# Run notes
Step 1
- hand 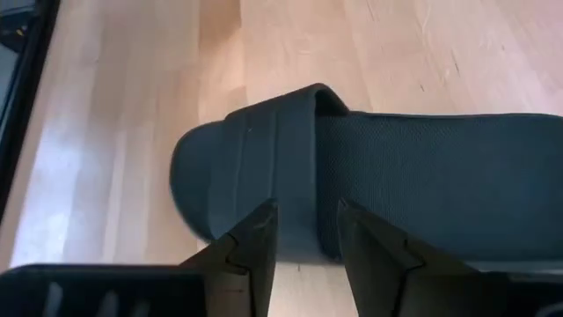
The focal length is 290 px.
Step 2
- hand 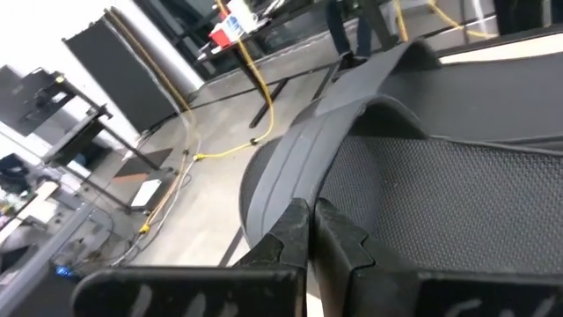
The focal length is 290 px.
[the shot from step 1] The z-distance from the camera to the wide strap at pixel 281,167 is 14.2 centimeters.
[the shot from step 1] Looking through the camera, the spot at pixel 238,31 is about 26.7 centimeters away.
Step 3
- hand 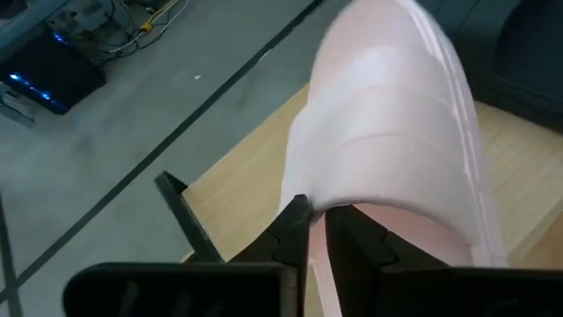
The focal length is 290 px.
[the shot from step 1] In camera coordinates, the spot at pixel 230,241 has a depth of 6.8 centimeters.
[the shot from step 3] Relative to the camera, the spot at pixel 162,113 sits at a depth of 191.2 centimeters.
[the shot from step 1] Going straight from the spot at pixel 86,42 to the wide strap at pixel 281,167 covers 36.5 centimeters.
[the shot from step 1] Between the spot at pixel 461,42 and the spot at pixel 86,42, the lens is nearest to the spot at pixel 461,42.
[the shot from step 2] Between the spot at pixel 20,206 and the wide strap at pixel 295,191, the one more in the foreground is the wide strap at pixel 295,191.
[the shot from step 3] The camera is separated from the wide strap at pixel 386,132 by 11.1 centimeters.
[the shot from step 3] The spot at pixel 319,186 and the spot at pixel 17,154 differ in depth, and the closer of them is the spot at pixel 319,186.
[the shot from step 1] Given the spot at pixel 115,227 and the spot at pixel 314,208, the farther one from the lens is the spot at pixel 115,227.
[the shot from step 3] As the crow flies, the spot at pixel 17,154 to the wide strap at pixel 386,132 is 291.7 centimeters.
